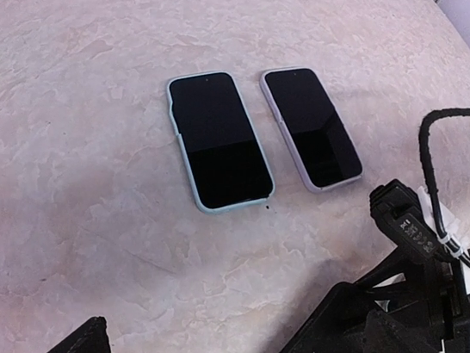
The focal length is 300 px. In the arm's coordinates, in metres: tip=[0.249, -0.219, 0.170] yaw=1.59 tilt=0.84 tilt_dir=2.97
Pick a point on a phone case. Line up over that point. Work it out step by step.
Phone case: at (202, 207)
Spot straight below the gripper: (198, 311)
Error right in the picture ~ 0.003 m
Error up in the picture ~ 0.090 m
Picture right, in the arm's axes = (cos(yaw), sin(yaw)) = (cos(1.59), sin(1.59)) = (-0.019, 1.000)
Picture up, in the arm's axes = (-sin(yaw), cos(yaw)) = (-1.000, -0.019)
Move = error right * picture right + error up * picture up = 0.003 * (-0.019, 1.000) + 0.090 * (-1.000, -0.019) = (-0.090, 0.001) m
Target = tip + move = (0.249, -0.219) + (-0.090, 0.001) = (0.159, -0.218) m
Length of the move = sqrt((-0.090)**2 + 0.001**2) = 0.090 m
Lined up before moving (within 0.02 m)? 0.090 >= 0.02, so no
